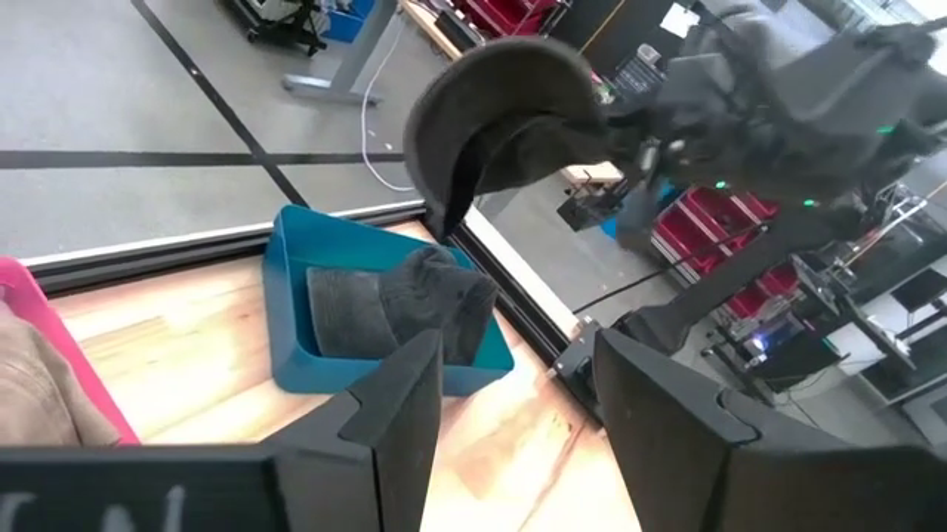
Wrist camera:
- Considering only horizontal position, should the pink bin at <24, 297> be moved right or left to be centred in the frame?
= right
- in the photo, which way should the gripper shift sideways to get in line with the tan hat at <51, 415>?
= left
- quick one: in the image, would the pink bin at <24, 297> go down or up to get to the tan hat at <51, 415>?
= down
